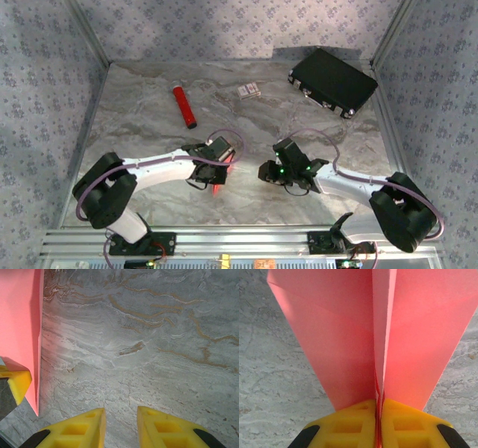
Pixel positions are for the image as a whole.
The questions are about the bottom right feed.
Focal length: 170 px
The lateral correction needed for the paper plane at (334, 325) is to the left.
